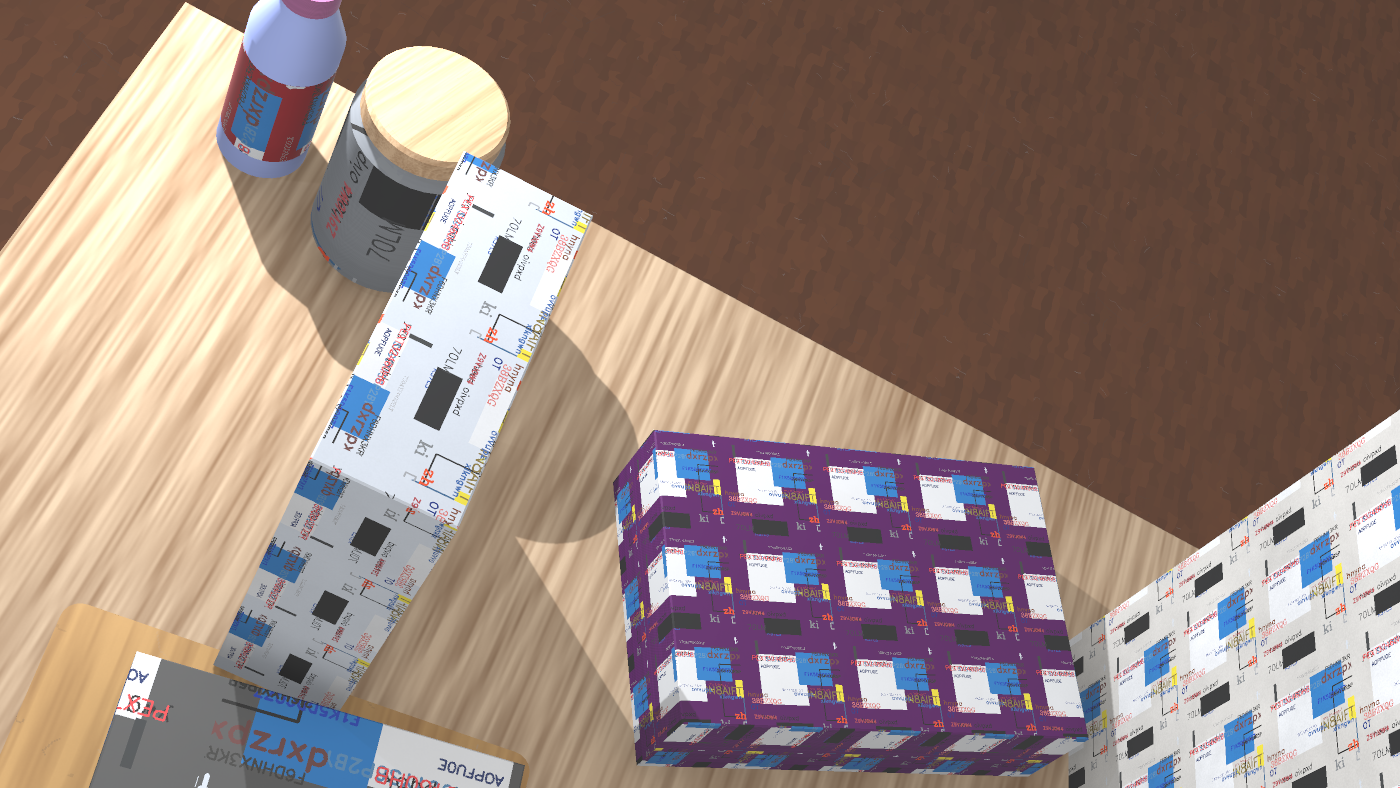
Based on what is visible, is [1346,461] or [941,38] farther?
[941,38]

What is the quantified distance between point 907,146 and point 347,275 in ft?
4.54

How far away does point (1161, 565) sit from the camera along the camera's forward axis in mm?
1104

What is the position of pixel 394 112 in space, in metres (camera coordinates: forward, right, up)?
(0.901, -0.145, 0.134)

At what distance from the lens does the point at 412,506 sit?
700 mm

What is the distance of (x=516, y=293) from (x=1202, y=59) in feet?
6.56

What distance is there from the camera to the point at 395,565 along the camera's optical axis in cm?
73.8

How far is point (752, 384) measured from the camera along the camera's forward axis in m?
1.05

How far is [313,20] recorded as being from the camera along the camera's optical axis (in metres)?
0.91

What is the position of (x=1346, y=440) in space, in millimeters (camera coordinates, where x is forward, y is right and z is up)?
(2317, 789, -57)

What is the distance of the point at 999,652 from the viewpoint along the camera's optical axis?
0.95 meters

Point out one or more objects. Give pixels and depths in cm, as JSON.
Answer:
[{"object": "jar", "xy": [403, 158], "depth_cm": 89.7}]

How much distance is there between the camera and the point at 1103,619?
40.16 inches

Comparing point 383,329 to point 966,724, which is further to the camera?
point 966,724

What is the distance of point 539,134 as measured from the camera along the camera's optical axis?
206.8cm

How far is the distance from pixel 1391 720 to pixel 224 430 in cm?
54.5

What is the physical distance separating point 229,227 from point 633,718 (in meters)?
0.33

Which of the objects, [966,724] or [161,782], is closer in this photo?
[161,782]
